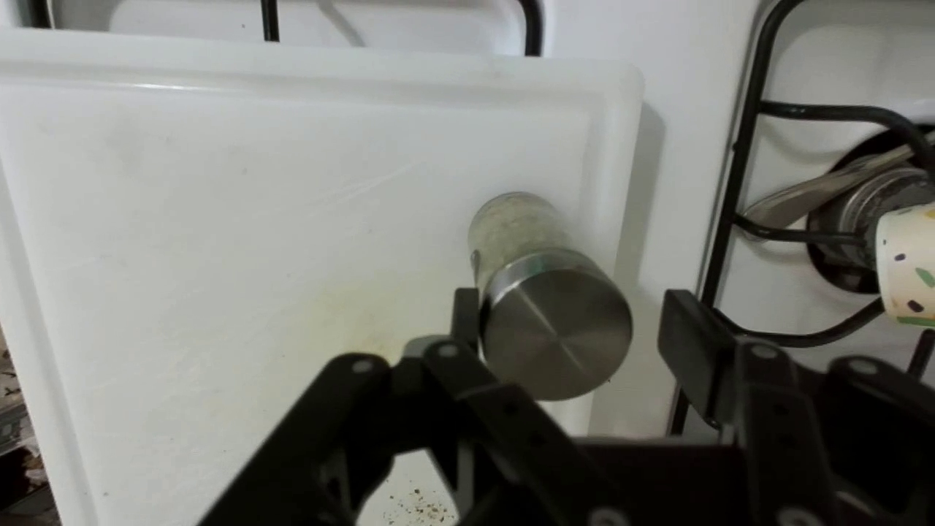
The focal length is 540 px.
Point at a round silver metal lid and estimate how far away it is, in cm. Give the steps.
Position in the image: (556, 322)
Edge pixels: (545, 252), (567, 398)
Apparent size = √((567 - 545)² + (398 - 252)²) = 148 px
Real size ≈ 4.3 cm
Distance from the camera = focal length · real size / apparent size = 540 · 4.3 / 148 = 15.7 cm
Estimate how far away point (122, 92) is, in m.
0.215
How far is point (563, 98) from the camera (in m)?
0.222
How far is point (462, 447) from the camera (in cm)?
10.3
